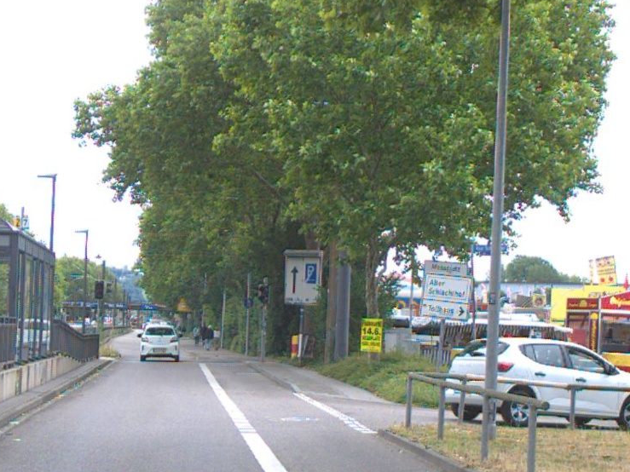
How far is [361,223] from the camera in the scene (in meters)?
36.4

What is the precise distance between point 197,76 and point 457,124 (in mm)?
14979

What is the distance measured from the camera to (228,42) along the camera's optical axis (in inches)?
1556

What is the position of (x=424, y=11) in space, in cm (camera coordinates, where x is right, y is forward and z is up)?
(151, 1970, 299)

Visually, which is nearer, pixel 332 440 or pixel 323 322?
pixel 332 440

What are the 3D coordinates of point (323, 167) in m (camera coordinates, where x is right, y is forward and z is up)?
(0.21, 37.12, 1.74)

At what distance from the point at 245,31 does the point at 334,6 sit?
819 inches

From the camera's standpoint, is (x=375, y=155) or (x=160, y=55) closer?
(x=375, y=155)

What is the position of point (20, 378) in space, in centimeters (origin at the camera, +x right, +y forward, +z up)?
(-573, 2641, -263)

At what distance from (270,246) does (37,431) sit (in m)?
44.6

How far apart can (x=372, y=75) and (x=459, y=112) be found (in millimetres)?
3452

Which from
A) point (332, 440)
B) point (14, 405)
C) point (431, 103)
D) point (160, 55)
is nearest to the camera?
point (332, 440)

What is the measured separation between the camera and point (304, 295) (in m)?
53.1

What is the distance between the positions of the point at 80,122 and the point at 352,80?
71.8 feet

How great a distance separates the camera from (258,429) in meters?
20.6

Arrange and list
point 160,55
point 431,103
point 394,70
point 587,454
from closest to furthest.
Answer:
point 587,454
point 394,70
point 431,103
point 160,55

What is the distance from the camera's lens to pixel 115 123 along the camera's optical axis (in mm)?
55459

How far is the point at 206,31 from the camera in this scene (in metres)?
46.7

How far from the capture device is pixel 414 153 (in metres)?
36.3

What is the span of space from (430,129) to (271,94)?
16.8 ft

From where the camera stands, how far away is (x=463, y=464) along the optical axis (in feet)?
48.1

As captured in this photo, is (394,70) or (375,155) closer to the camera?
(394,70)

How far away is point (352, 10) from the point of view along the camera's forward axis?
18.8 m
